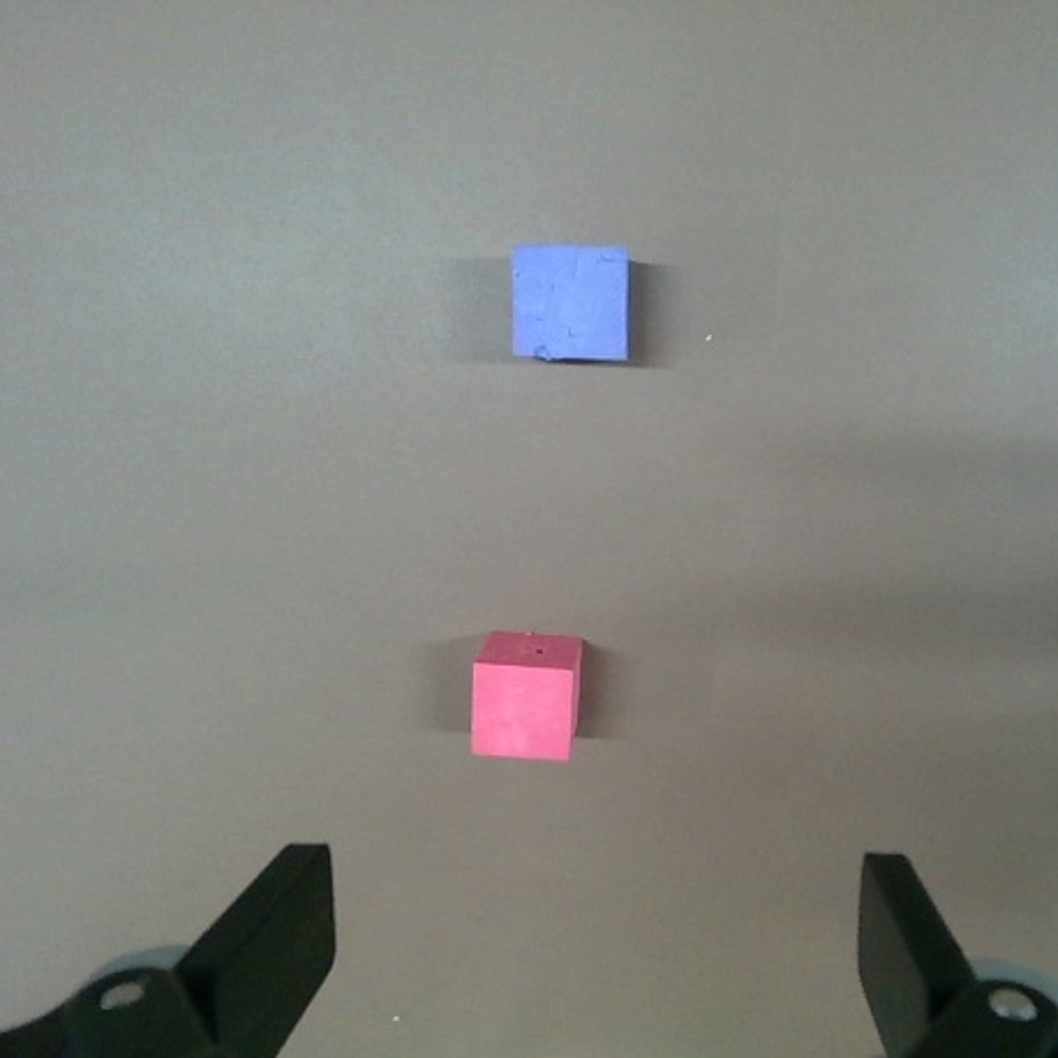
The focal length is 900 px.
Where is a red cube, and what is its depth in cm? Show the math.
Position in the image: (527, 696)
Edges: (521, 759), (530, 634)
Span in the image = sqrt((530 - 521)^2 + (759 - 634)^2) = 125 px
Physical span ≈ 7.8 cm
Depth = focal length * physical span / span in the image = 900 * 7.8 / 125 = 56.2 cm
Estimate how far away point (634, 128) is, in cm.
51.5
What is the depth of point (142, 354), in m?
0.543
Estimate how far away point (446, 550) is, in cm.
57.2
